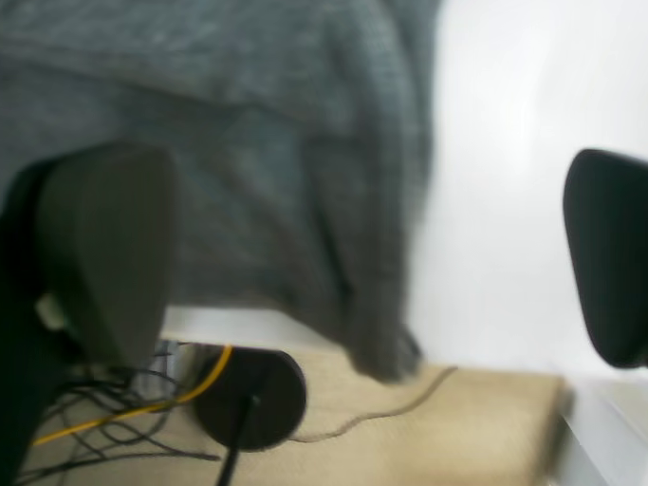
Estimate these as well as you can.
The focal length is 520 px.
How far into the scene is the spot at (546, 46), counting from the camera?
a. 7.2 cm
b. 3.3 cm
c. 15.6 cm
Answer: c
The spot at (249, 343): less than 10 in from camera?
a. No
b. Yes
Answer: b
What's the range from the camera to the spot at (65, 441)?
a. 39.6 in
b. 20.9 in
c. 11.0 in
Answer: a
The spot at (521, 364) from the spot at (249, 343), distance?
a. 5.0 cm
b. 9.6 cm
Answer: b
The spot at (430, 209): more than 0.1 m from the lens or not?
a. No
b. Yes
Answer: b
